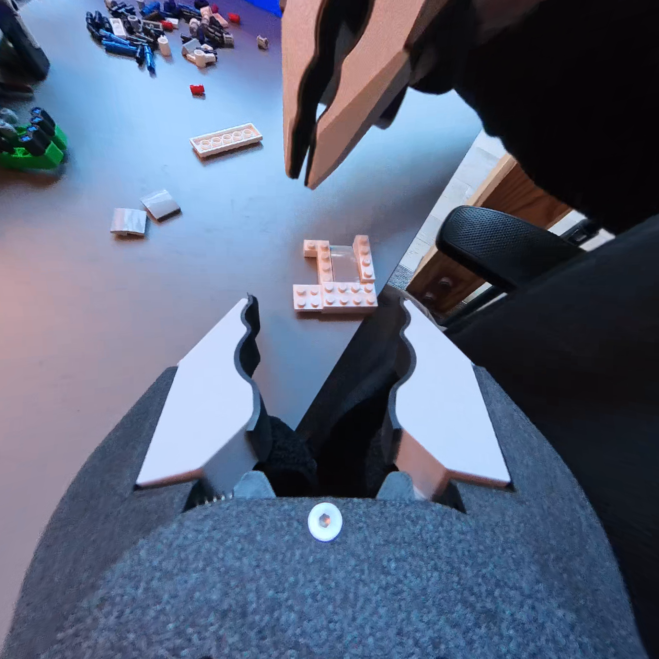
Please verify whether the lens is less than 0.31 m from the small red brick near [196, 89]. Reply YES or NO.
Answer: YES
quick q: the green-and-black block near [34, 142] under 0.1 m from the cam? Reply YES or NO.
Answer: NO
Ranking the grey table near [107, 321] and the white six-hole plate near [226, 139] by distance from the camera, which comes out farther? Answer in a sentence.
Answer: It's the white six-hole plate.
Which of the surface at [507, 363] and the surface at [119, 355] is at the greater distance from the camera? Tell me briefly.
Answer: Probably the surface at [507, 363].
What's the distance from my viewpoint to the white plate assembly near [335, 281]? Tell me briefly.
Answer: Around 0.16 m.
